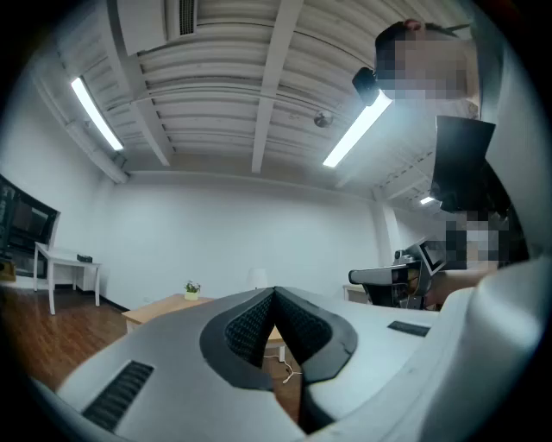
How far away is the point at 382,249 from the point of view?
7.727ft

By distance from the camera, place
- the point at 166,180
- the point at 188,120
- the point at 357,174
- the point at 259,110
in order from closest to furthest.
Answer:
1. the point at 259,110
2. the point at 188,120
3. the point at 166,180
4. the point at 357,174

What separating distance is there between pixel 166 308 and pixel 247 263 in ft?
4.056

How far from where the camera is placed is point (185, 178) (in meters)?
2.045

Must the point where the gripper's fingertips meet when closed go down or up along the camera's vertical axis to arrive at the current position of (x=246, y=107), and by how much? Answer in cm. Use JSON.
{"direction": "up", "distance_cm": 143.9}

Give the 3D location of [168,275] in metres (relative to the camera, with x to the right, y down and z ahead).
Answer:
(-1.601, 0.876, 1.568)

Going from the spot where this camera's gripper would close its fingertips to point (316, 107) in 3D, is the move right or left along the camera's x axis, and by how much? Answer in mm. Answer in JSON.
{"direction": "right", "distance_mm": 514}

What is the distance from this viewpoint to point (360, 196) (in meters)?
2.566

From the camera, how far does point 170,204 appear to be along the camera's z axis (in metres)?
1.892

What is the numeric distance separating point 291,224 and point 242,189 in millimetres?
1026

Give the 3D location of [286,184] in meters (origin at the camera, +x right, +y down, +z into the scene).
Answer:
(0.232, -0.613, 2.280)

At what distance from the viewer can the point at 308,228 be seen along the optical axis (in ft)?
7.220

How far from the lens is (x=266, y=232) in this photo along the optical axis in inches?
80.51

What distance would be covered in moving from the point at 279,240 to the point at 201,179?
5.662 feet

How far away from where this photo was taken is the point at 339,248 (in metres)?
2.211

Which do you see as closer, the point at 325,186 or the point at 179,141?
the point at 179,141

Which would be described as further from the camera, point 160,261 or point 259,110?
point 160,261

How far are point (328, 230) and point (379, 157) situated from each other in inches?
66.23

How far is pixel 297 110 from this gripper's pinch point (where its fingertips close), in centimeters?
188.8

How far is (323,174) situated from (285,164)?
81.5 centimetres

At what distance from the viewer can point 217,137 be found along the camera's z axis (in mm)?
1721

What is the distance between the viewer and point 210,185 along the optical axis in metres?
2.089

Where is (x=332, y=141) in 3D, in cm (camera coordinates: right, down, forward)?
(90.5, -119.4, 173.5)

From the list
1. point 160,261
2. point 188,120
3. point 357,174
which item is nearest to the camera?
point 188,120

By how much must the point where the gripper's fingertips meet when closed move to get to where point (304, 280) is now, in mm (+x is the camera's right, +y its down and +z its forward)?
(474, 932, 1821)

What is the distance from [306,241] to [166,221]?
2373mm

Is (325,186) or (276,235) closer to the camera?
(276,235)
